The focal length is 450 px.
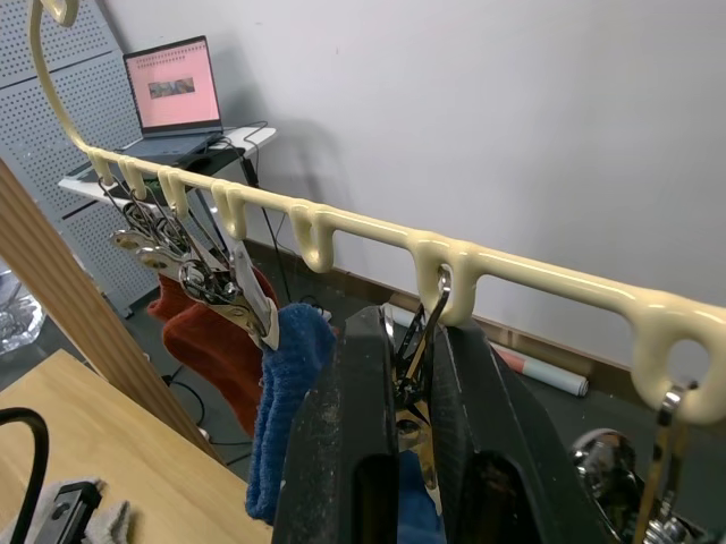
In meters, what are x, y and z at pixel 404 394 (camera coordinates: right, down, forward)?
(0.008, 0.025, 0.089)

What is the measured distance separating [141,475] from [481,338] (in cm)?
42.6

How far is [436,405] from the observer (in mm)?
78

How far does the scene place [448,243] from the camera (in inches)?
3.61

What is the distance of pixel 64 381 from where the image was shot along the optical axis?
529mm

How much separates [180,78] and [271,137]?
348 millimetres

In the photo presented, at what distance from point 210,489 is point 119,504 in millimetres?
75

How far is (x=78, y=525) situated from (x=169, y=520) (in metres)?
0.075

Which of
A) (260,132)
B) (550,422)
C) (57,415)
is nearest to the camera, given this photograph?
(550,422)

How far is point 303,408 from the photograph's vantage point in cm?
7.1

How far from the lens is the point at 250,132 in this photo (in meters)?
1.227

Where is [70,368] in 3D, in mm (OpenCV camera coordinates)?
(-364, 122, 546)

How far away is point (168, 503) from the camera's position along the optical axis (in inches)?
14.60

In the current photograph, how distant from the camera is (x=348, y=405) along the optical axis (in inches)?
2.60

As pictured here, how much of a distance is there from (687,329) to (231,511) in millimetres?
375

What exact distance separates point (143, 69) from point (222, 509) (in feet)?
4.431

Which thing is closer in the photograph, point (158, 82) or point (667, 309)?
point (667, 309)

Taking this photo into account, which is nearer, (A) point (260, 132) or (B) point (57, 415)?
(B) point (57, 415)

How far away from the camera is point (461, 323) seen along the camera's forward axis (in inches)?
3.51

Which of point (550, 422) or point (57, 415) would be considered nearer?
point (550, 422)

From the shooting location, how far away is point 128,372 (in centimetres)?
50.9

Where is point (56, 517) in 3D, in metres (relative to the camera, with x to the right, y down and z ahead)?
(-0.220, 0.176, 0.314)

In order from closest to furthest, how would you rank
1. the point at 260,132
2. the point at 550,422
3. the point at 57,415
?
the point at 550,422 < the point at 57,415 < the point at 260,132
